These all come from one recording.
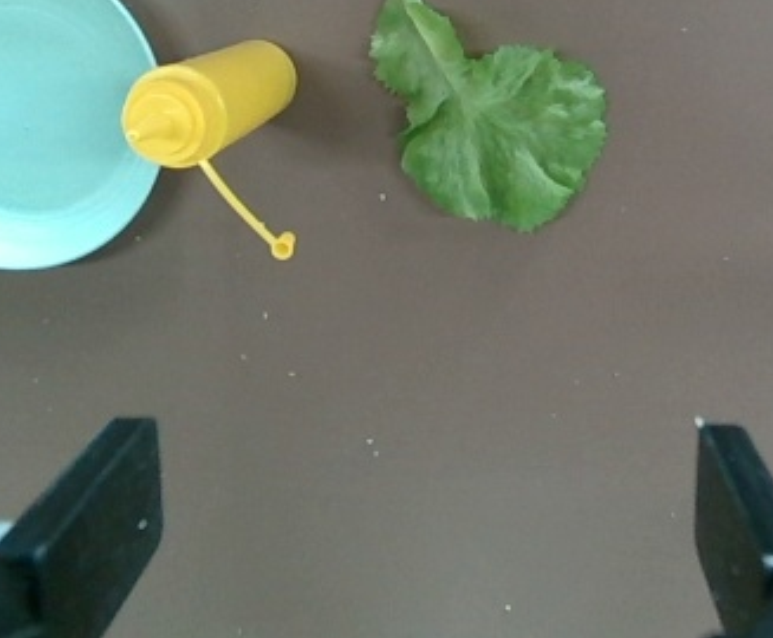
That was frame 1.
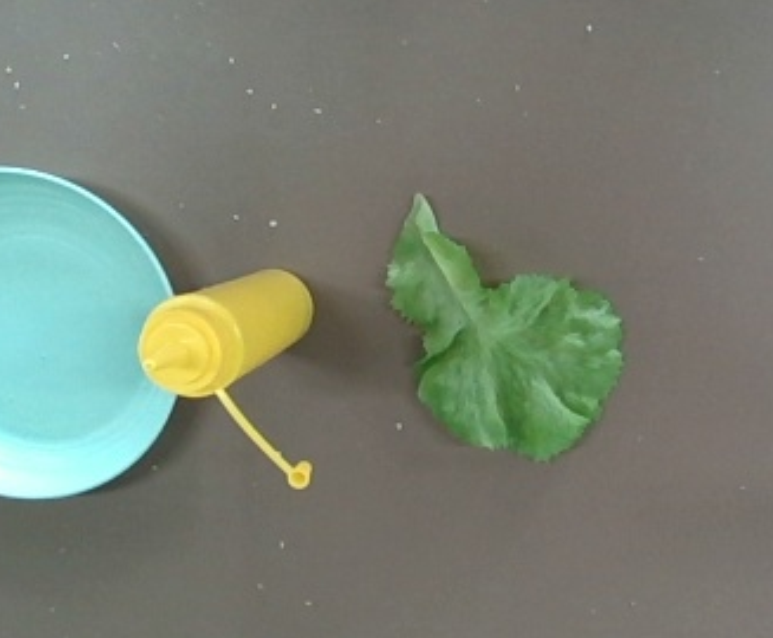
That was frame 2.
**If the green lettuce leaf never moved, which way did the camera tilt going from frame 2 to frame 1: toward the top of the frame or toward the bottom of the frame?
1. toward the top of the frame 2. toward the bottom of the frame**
2.

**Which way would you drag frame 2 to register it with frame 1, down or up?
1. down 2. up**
2.

